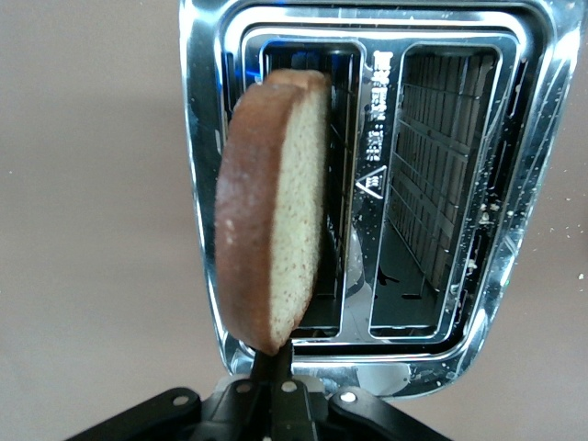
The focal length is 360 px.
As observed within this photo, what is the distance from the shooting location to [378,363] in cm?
19.4

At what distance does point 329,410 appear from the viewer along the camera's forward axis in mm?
109

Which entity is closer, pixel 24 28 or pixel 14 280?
pixel 24 28

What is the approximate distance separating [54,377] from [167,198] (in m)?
0.301

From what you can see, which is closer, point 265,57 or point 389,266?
point 265,57

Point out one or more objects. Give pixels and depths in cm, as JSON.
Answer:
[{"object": "slice", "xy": [276, 203], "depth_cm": 11.4}]

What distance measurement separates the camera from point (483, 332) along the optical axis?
0.189m

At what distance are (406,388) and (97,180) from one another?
0.315 meters

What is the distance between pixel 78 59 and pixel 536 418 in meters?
0.689

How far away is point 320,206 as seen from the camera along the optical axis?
0.165m

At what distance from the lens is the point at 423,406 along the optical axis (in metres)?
0.482

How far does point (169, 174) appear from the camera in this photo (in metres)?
0.333

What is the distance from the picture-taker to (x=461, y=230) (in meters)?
0.163

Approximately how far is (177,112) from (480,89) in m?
0.248

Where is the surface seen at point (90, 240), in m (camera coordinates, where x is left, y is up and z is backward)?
(0.211, -0.016, -0.362)

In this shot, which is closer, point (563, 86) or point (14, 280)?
point (563, 86)

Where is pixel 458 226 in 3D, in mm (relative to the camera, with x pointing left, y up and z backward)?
(-75, -1, -164)

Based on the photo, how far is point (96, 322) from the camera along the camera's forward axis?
409 mm
